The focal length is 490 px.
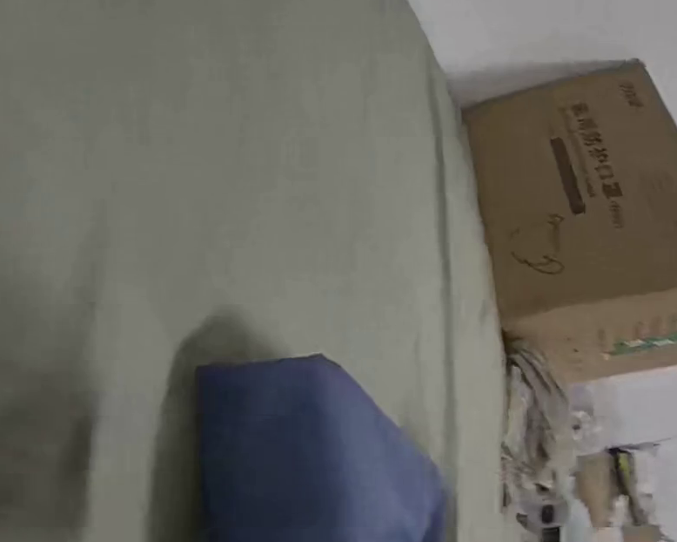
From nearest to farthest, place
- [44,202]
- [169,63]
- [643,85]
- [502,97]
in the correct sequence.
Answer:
1. [44,202]
2. [169,63]
3. [643,85]
4. [502,97]

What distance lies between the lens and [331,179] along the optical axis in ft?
1.06

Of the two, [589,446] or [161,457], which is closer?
[161,457]

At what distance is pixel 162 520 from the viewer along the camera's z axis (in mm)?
133

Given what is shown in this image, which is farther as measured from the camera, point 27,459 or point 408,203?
point 408,203

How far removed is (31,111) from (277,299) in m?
0.13

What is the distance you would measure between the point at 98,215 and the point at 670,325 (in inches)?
43.10

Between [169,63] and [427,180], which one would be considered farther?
[427,180]

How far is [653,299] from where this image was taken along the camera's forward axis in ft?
2.65

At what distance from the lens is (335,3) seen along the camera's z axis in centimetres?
44.8

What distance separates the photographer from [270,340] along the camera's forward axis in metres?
0.21

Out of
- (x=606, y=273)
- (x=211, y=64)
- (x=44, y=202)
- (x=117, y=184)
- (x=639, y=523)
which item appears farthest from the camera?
(x=639, y=523)

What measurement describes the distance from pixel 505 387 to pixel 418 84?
20.88 inches

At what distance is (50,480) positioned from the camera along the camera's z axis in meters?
0.10

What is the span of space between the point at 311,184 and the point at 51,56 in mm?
172

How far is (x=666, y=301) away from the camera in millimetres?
813

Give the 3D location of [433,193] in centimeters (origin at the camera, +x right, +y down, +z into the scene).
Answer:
(11.7, -9.7, 60.5)

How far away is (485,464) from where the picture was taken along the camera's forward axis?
0.56m

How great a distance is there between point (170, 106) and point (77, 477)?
145 mm

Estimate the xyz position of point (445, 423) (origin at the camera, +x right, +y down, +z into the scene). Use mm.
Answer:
(99, 137, 429)

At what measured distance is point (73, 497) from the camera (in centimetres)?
10.9

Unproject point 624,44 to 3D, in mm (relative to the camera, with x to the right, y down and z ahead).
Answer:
(662, -569, 989)

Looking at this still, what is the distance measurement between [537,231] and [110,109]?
93.3cm
